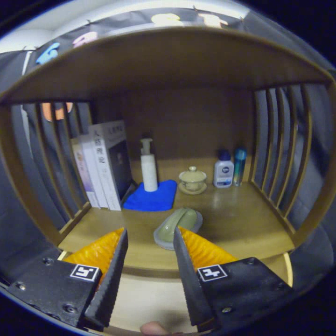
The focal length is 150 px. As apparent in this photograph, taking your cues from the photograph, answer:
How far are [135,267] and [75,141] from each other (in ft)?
1.14

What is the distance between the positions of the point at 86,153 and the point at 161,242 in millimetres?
285

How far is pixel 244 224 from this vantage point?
0.29m

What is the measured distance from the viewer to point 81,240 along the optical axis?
0.857ft

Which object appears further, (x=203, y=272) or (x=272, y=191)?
(x=272, y=191)

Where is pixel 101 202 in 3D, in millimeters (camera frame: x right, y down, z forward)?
(-187, 114, 387)

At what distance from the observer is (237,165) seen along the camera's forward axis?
1.447 feet

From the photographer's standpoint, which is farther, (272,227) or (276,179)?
(276,179)

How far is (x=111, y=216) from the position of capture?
0.36 metres

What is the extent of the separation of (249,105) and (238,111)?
0.162 feet

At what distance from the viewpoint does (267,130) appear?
1.154 ft

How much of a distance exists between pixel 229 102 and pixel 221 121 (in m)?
0.08

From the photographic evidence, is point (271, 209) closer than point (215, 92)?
Yes

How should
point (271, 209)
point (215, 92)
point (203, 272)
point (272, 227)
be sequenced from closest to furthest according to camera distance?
point (203, 272) → point (272, 227) → point (271, 209) → point (215, 92)

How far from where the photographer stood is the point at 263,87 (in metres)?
0.29

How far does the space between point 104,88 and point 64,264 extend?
40.0 centimetres

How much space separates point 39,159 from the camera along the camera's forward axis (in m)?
0.73

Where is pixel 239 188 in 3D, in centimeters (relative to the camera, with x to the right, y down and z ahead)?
(23.1, 7.5, 43.9)

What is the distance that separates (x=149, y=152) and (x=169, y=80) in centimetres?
24.3

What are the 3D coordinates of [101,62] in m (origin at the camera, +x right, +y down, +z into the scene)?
(-0.096, -0.190, 0.157)

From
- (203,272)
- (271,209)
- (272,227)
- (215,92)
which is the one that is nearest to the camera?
(203,272)

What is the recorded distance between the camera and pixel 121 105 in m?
0.41

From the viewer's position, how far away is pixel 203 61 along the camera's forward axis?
7.56 inches
